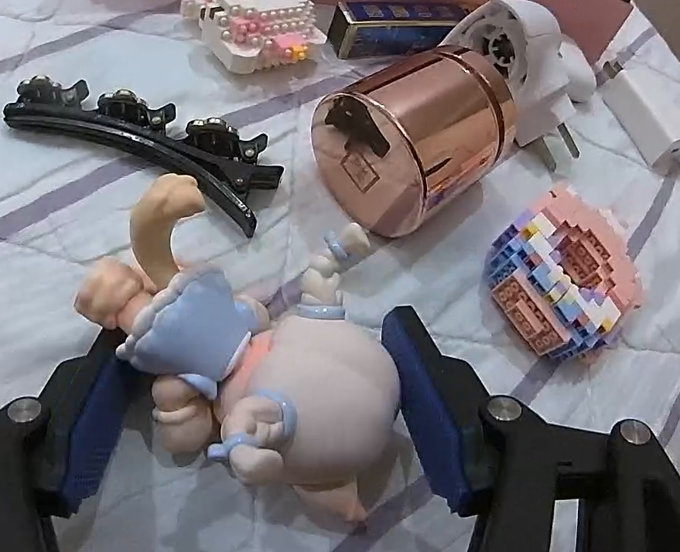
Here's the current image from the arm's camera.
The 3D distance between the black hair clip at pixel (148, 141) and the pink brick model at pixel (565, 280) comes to 0.13 m.
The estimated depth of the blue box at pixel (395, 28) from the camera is 0.17 m.
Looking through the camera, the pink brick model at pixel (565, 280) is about 0.13 m away.
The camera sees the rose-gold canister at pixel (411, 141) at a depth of 0.12 m.
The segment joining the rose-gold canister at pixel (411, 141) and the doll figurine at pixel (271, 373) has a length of 0.07 m.
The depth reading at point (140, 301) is 0.10 m.
